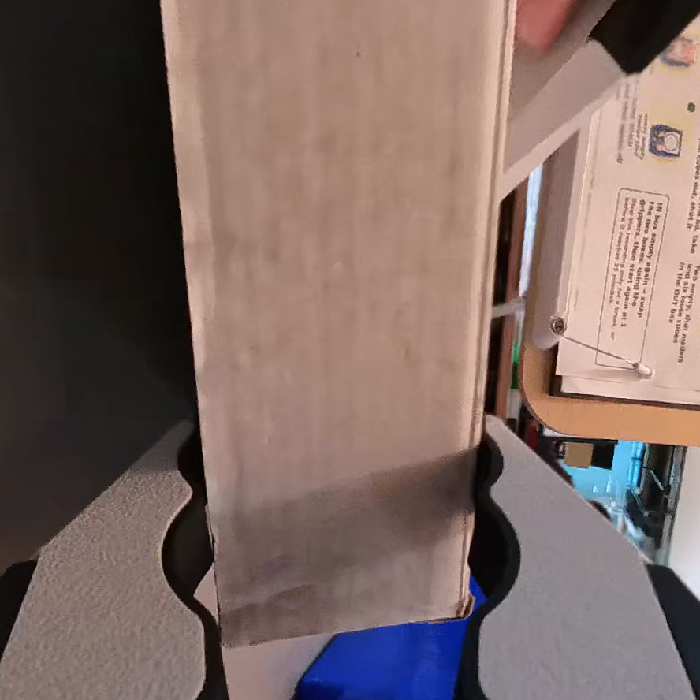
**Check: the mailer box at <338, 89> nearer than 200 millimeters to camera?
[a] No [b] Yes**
[b]

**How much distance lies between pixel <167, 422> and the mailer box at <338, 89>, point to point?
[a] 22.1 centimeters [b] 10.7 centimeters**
[b]

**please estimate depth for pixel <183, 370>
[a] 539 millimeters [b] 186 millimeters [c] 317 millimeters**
[b]

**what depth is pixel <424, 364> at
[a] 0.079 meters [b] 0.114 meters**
[b]

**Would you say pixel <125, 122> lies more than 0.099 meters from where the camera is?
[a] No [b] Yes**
[b]

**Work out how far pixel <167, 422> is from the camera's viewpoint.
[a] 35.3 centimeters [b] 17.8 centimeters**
[b]

